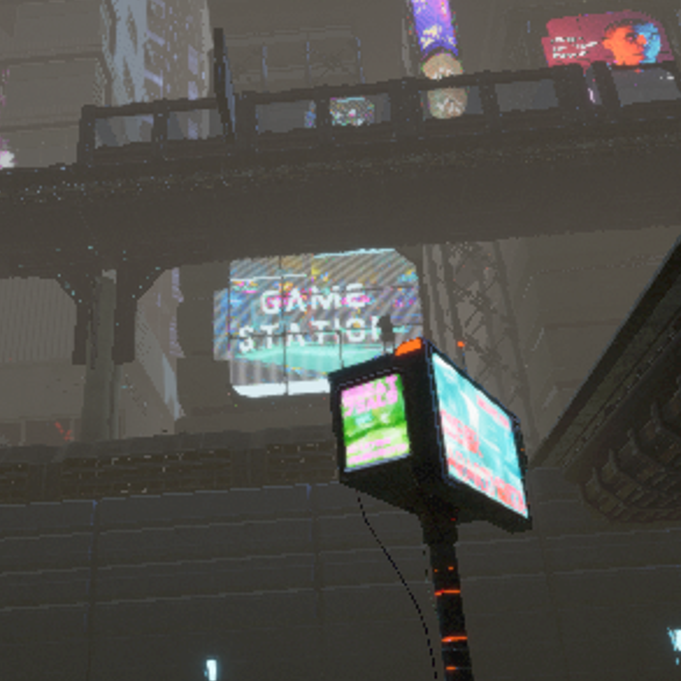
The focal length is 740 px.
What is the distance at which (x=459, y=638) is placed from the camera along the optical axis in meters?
7.43

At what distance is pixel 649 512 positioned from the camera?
18.4 meters

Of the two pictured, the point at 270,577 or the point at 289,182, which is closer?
the point at 270,577

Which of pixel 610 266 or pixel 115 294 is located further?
pixel 610 266

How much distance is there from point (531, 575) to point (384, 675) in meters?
4.55

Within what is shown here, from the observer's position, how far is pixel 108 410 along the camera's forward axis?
2554 centimetres

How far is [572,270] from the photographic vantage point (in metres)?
37.7

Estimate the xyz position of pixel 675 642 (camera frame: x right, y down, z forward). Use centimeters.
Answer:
(825, 754, 1850)

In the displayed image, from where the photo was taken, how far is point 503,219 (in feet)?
96.6

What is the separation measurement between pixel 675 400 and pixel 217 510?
11.8m

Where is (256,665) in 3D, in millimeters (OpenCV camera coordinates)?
(-2157, 8307, 18403)

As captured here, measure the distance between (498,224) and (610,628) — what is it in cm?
1608

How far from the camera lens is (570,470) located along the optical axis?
64.9ft

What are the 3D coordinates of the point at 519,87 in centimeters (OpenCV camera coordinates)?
(1006, -1428, 4373)

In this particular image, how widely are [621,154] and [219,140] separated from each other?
14223 millimetres

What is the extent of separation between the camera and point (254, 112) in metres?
27.6

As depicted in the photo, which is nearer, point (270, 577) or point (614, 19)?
point (270, 577)

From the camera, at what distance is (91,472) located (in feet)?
69.9

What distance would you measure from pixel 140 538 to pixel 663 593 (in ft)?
44.8

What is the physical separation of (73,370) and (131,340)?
14556 millimetres

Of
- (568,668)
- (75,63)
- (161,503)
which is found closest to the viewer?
(568,668)

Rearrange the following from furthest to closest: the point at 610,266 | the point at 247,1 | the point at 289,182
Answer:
the point at 247,1, the point at 610,266, the point at 289,182

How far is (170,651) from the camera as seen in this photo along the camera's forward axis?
1857 centimetres
